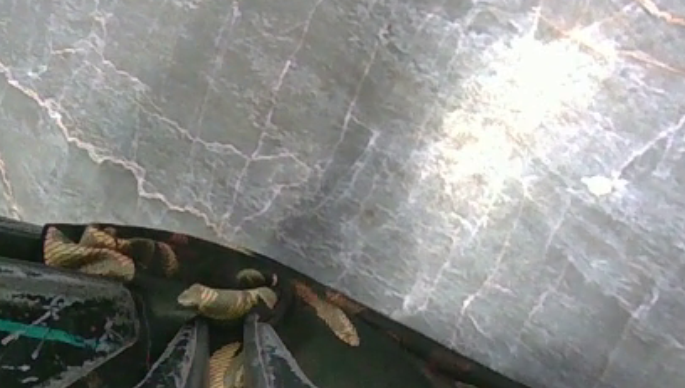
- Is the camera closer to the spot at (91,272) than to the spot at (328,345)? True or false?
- True.
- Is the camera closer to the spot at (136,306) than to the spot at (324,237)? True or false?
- True.
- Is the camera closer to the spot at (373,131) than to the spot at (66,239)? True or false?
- False.
